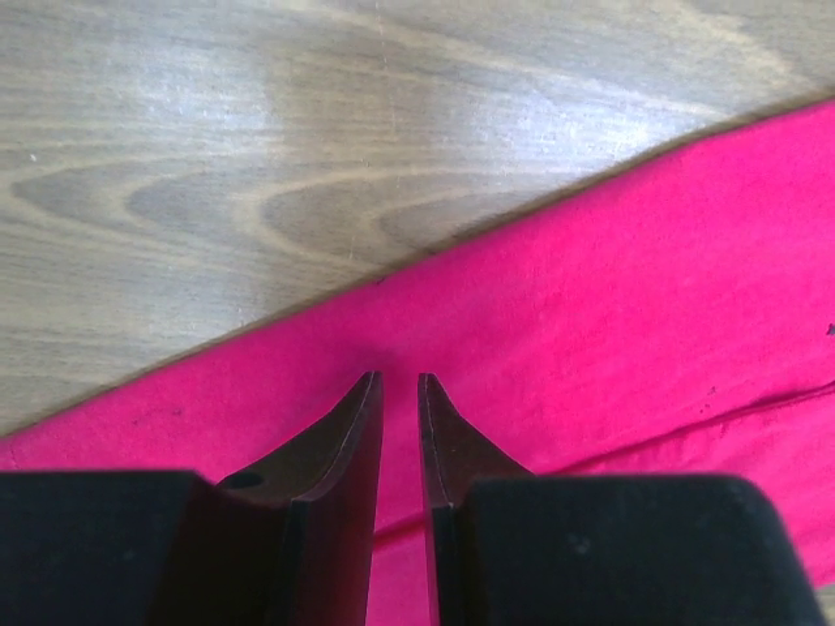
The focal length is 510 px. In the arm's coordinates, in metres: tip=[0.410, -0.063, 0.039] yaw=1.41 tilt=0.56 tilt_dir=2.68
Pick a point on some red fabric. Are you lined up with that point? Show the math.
Red fabric: at (636, 329)
Where the gripper would land: (391, 358)
Error right in the picture ≈ 0.084 m
Error up in the picture ≈ 0.006 m
Picture right, in the arm's axes = (cos(yaw), sin(yaw)) = (cos(1.41), sin(1.41)) = (0.160, 0.987)
Picture up, in the arm's axes = (-sin(yaw), cos(yaw)) = (-0.987, 0.160)
Move = error right × picture right + error up × picture up = 0.084 × (0.160, 0.987) + 0.006 × (-0.987, 0.160) = (0.008, 0.084) m
Target = tip + move = (0.410, -0.063) + (0.008, 0.084) = (0.418, 0.021) m
Length of the move = √(0.008² + 0.084²) = 0.084 m
Lined up (within 0.02 m)? 0.084 ≥ 0.02, so no
